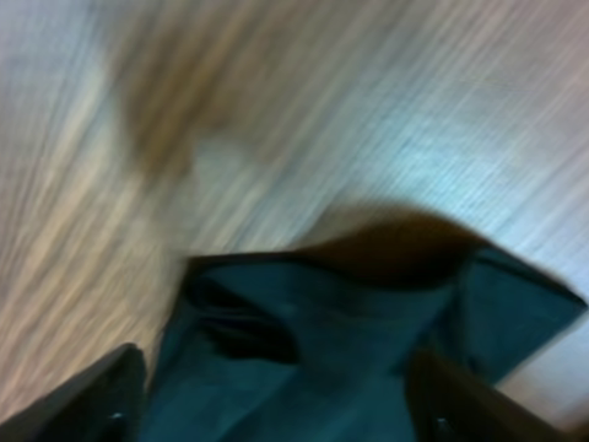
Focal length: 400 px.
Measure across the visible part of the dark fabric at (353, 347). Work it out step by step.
Real span: about 19.7 cm
Endpoints: (159, 354), (546, 341)
Span in the image = sqrt((546 - 159)^2 + (354 - 341)^2) = 387 px
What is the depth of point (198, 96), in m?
0.14
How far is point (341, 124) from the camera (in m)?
0.14
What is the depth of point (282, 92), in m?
0.14
